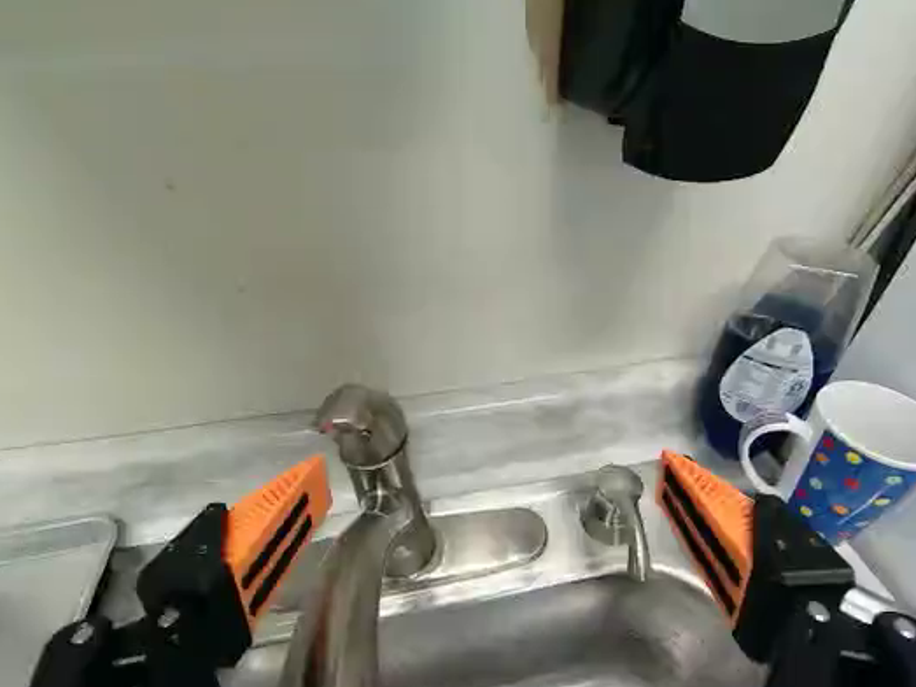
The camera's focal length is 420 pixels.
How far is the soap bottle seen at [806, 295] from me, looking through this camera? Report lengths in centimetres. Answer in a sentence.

Relative to the camera, the soap bottle seen at [806, 295] sits at a depth of 30.6 centimetres.

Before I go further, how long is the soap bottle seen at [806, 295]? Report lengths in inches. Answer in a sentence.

Physically, the soap bottle seen at [806, 295] is about 8.4 inches in length.

